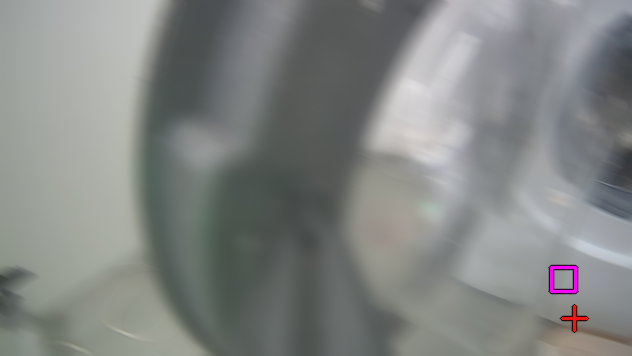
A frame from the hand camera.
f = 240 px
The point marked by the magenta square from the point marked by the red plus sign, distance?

110 mm.

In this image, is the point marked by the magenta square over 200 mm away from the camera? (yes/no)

Yes.

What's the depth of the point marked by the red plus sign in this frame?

461 mm.

